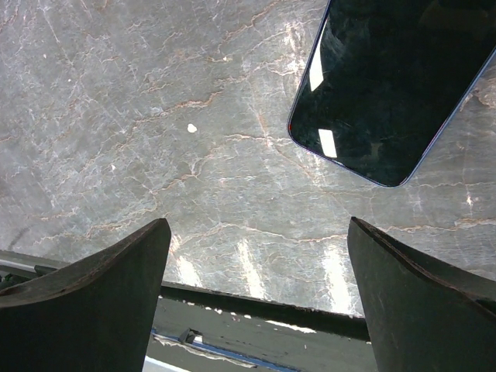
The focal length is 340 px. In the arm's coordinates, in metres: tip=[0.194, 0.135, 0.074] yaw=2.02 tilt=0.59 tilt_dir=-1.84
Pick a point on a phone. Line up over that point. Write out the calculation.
Phone: at (404, 52)
Spot straight below the gripper: (307, 167)
Offset right in the picture ~ 0.044 m
Offset up in the picture ~ 0.068 m
Picture right, in the arm's axes = (cos(yaw), sin(yaw)) = (cos(2.02), sin(2.02)) = (-0.434, 0.901)
Picture up, in the arm's axes = (-sin(yaw), cos(yaw)) = (-0.901, -0.434)
Move = offset right * picture right + offset up * picture up = 0.044 * (-0.434, 0.901) + 0.068 * (-0.901, -0.434) = (-0.080, 0.010) m
Target = tip + move = (0.194, 0.135) + (-0.080, 0.010) = (0.114, 0.145) m
Distance to move = sqrt((-0.080)**2 + 0.010**2) = 0.081 m
Already lined up (within 0.02 m)? 0.081 >= 0.02, so no
